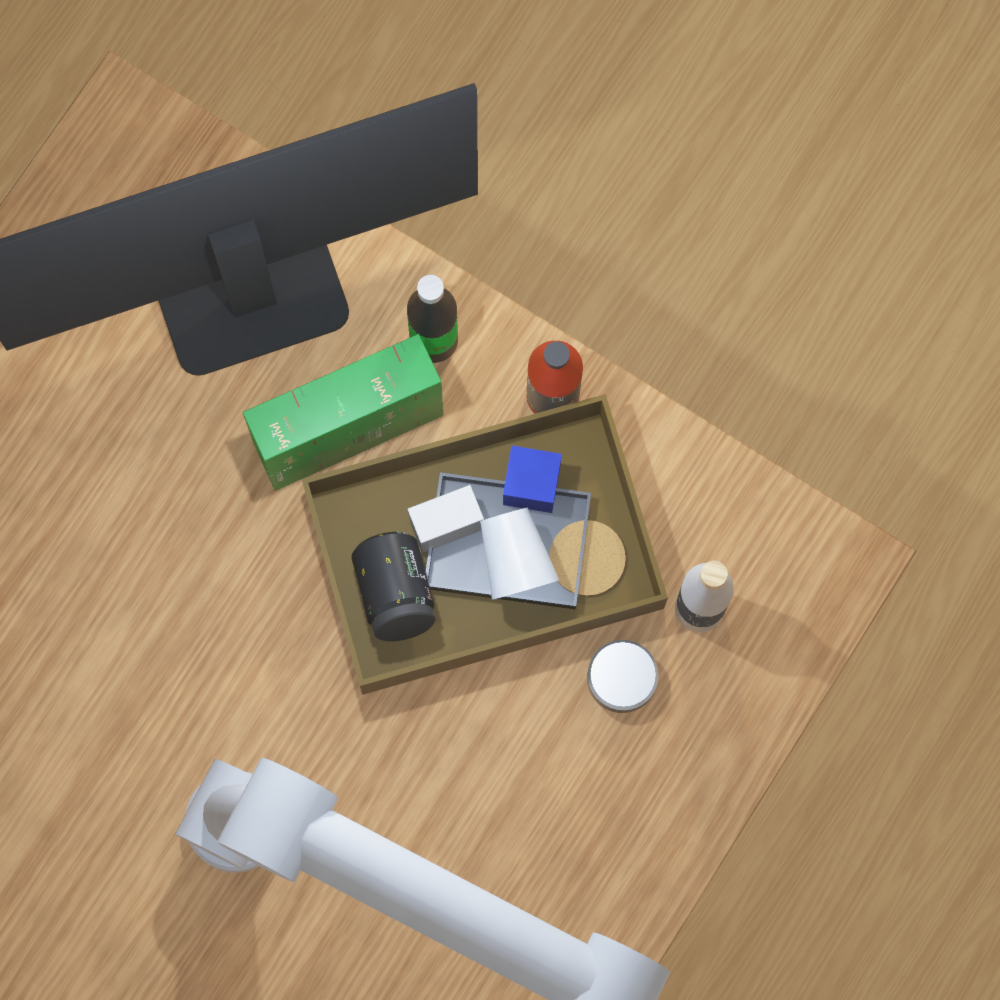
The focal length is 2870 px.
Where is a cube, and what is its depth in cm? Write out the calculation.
Pixel: (531, 479)
Opposite edges: (527, 507), (536, 450)
Size in the image = √((536 − 527)² + (507 − 450)²) = 58 px
Real size ≈ 6.9 cm
Depth = focal length × real size ÷ size in the image = 2870 × 6.9 ÷ 58 = 341.4 cm
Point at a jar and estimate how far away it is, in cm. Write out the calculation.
Pixel: (394, 586)
Opposite edges: (380, 534), (407, 638)
Size in the image = √((407 − 380)² + (638 − 534)²) = 107 px
Real size ≈ 12.8 cm
Depth = focal length × real size ÷ size in the image = 2870 × 12.8 ÷ 107 = 343.3 cm
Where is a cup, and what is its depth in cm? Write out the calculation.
Pixel: (515, 554)
Opposite edges: (504, 514), (525, 589)
Size in the image = √((525 − 504)² + (589 − 514)²) = 78 px
Real size ≈ 9.4 cm
Depth = focal length × real size ÷ size in the image = 2870 × 9.4 ÷ 78 = 345.9 cm
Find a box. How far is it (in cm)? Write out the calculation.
Pixel: (346, 412)
Opposite edges: (257, 452), (436, 372)
Size in the image = √((436 − 257)² + (452 − 372)²) = 196 px
Real size ≈ 22.9 cm
Depth = focal length × real size ÷ size in the image = 2870 × 22.9 ÷ 196 = 335.3 cm
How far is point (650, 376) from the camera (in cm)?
447.2
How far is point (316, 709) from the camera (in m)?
3.456
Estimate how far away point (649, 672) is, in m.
3.432
